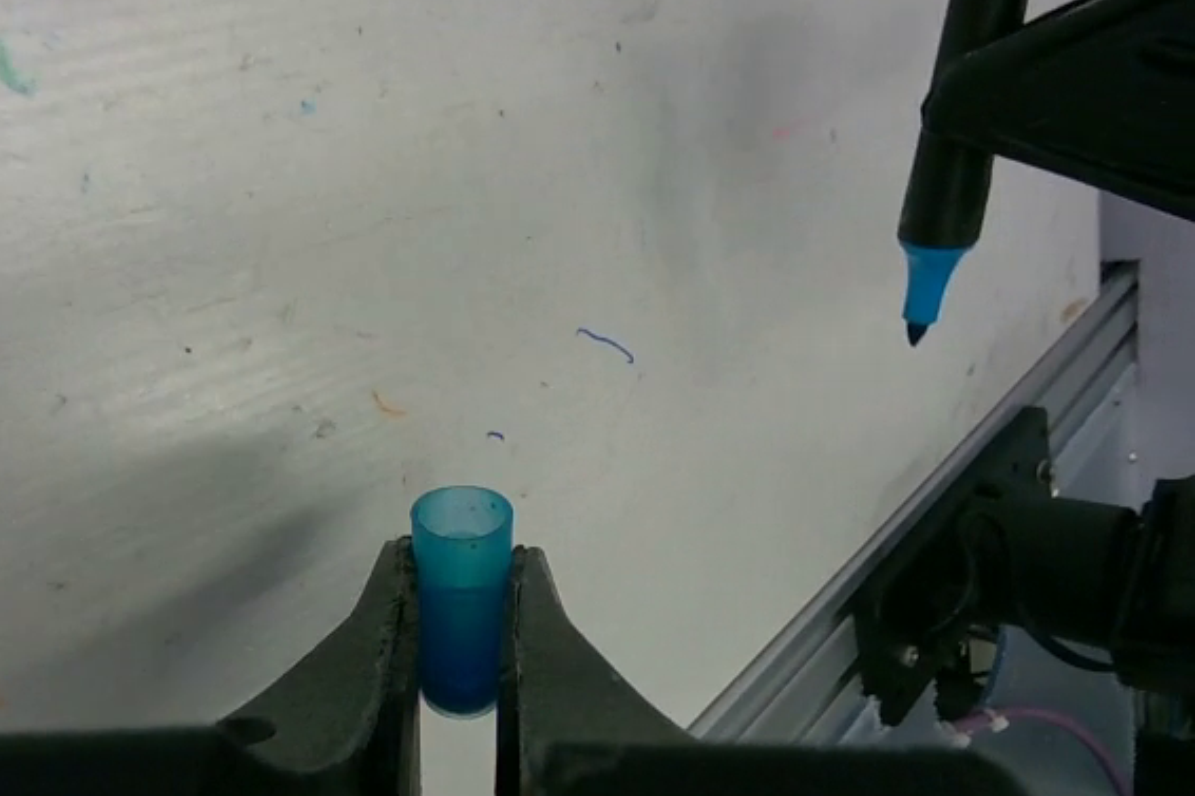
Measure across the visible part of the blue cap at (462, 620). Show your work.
Actual size ≈ 3.6 cm
Endpoints: (462, 486), (462, 716)
Size in the image = 716 - 486 = 230 px
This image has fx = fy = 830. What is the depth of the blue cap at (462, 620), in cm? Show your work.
Distance = focal length * actual size / size in the image = 830 * 3.6 / 230 = 13.0 cm
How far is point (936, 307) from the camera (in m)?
0.193
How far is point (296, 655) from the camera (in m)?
0.174
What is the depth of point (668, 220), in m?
0.238
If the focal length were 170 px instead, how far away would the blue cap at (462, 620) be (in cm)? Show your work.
Distance = focal length * actual size / size in the image = 170 * 3.6 / 230 = 2.7 cm
